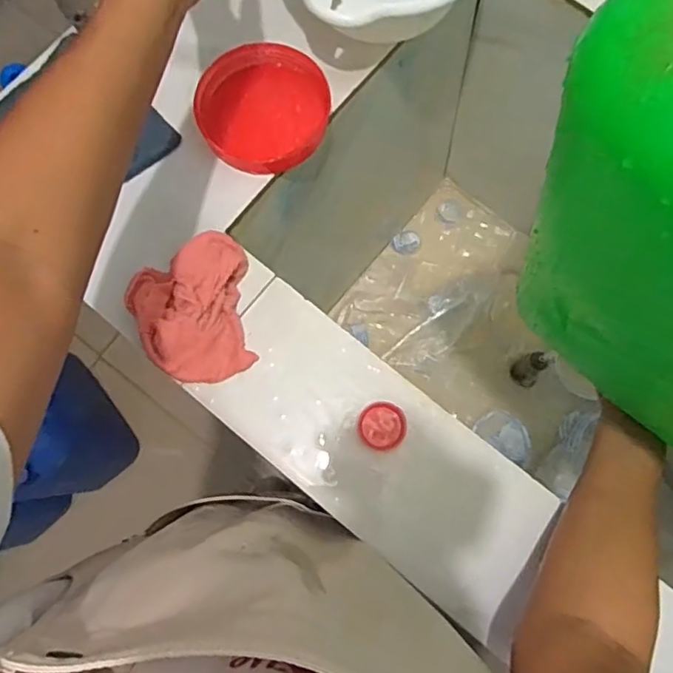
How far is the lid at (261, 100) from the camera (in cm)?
53.6
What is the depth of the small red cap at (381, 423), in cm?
47.9
